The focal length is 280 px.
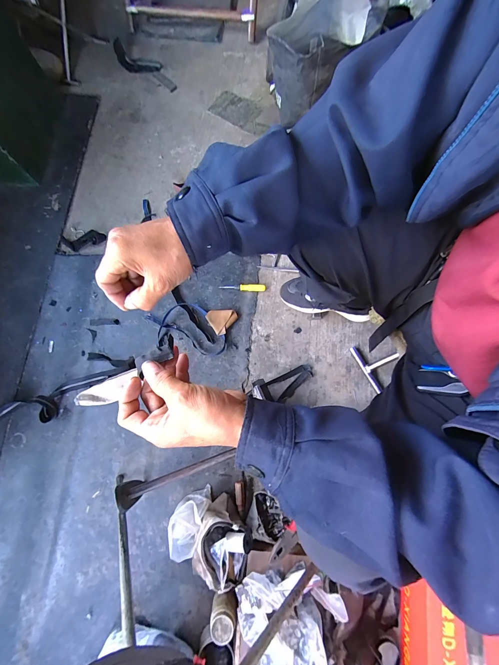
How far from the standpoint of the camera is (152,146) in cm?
89.5

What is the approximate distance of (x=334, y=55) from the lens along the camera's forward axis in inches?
22.78

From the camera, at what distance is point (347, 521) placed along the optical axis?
23.7 cm

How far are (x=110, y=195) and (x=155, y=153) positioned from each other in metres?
0.20

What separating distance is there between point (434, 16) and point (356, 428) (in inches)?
12.40

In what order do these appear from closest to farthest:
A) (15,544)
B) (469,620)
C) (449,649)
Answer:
(469,620) < (449,649) < (15,544)

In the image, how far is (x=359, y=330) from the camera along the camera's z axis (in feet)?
2.47

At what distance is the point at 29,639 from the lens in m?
0.60

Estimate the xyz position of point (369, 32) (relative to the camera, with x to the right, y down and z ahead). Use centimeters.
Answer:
(24.8, -62.1, 58.0)

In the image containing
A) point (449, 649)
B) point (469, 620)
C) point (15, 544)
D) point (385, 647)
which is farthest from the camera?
point (15, 544)

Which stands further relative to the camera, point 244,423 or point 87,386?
point 87,386

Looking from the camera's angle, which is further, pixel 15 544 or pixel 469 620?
pixel 15 544

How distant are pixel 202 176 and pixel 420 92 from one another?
0.20 m

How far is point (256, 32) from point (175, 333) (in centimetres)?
90.2

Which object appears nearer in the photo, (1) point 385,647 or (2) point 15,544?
(1) point 385,647

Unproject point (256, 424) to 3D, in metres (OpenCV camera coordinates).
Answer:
(0.007, 0.085, 0.259)

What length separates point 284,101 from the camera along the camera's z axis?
691mm

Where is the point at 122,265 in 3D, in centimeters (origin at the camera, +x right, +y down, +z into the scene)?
(-12.7, -6.7, 28.0)

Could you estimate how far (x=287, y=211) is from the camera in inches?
11.59

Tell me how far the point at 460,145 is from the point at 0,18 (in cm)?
97.5

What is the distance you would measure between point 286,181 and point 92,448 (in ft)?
2.46

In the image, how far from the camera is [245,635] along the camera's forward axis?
516mm

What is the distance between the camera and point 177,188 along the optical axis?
890 mm
